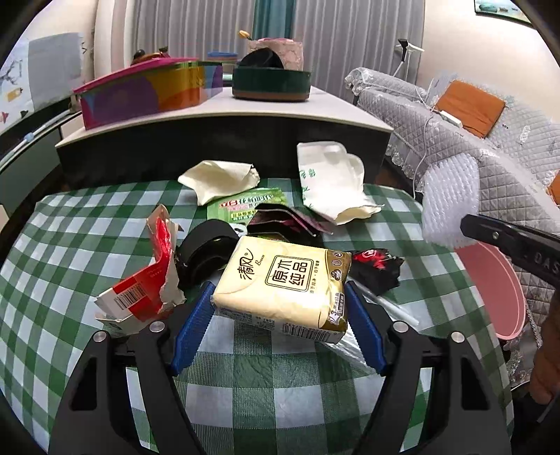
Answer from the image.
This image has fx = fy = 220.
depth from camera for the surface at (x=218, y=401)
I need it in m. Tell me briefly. Along the camera's viewing axis, the surface at (x=218, y=401) is 0.104 meters out.
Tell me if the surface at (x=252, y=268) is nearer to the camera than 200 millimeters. Yes
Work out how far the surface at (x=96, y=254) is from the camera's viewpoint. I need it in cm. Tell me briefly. The surface at (x=96, y=254) appears at a camera distance of 17.7 centimeters.
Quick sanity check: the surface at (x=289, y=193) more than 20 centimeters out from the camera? Yes
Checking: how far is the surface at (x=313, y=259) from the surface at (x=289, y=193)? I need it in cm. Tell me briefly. The surface at (x=313, y=259) and the surface at (x=289, y=193) are 17.2 centimeters apart.
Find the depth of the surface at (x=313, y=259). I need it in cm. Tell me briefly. The surface at (x=313, y=259) appears at a camera distance of 12.0 centimeters.
